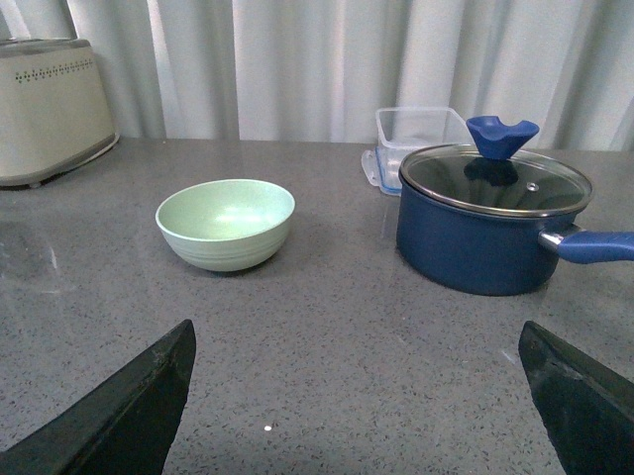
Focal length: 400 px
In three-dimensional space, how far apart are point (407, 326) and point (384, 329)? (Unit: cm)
roughly 2.0 cm

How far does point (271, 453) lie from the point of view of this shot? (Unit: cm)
roughly 23.2 cm

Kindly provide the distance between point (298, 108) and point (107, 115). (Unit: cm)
roughly 35.4 cm

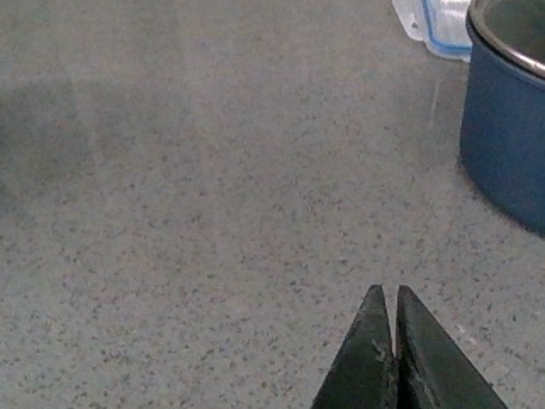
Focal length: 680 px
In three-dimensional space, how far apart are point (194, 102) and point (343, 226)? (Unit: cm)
roughly 16.1 cm

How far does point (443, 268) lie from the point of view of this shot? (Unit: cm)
roughly 31.5 cm

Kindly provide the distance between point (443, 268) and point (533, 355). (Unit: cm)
roughly 5.9 cm

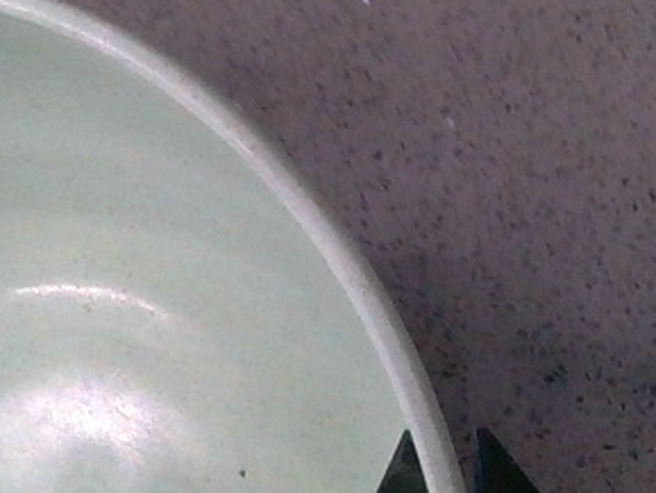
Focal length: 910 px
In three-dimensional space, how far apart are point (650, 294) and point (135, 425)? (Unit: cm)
roughly 15.5 cm

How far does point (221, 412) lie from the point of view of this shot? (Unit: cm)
roughly 13.7 cm

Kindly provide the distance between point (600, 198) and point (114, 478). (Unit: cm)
roughly 16.8 cm

